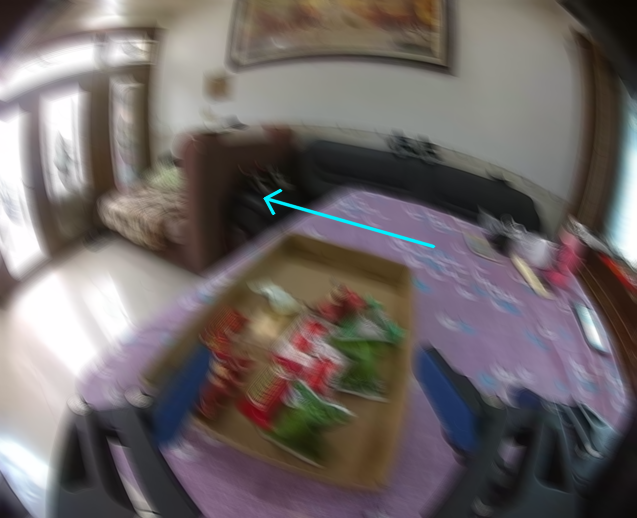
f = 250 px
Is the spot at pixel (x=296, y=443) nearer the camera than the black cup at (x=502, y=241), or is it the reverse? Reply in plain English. The spot at pixel (x=296, y=443).
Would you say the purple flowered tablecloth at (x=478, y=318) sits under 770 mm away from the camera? Yes
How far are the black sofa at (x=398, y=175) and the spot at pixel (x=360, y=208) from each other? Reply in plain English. That's roughly 994 mm.
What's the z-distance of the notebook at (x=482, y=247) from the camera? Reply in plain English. It's 518 mm away.
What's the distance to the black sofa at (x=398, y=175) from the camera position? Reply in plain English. About 1398 mm from the camera.
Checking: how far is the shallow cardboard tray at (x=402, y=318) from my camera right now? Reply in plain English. Roughly 284 mm.
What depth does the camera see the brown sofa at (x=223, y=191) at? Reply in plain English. About 1275 mm from the camera.
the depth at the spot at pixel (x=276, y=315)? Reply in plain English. Looks like 264 mm.
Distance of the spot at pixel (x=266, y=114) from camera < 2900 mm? Yes
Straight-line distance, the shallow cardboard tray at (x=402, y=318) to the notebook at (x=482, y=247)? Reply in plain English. I get 416 mm.
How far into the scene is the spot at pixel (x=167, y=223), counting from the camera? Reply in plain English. The camera is 1350 mm from the spot at pixel (x=167, y=223).
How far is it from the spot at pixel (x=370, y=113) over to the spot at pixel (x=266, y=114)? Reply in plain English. About 891 mm apart.
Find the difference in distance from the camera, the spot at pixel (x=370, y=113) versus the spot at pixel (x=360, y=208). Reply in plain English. Approximately 847 mm.
